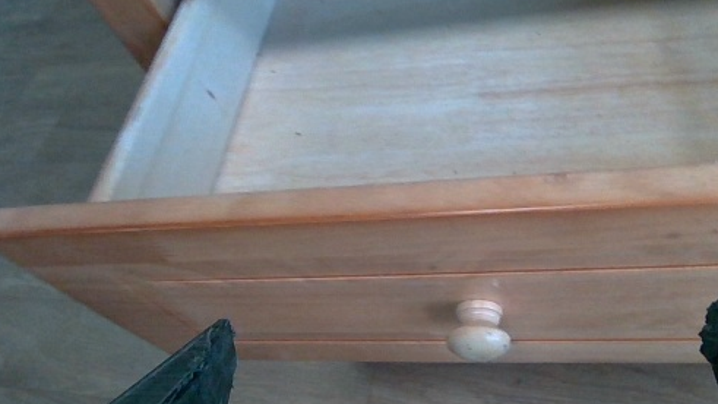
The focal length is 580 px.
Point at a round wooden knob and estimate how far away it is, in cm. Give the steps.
Location: (477, 343)
Endpoints: (478, 300), (478, 362)
Apparent size = 362 − 300 = 62 px
Actual size ≈ 2.3 cm
Depth = focal length × actual size / apparent size = 580 × 2.3 / 62 = 21.5 cm
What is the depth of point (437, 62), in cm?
37.3
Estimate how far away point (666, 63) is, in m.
0.333
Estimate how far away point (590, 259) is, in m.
0.195
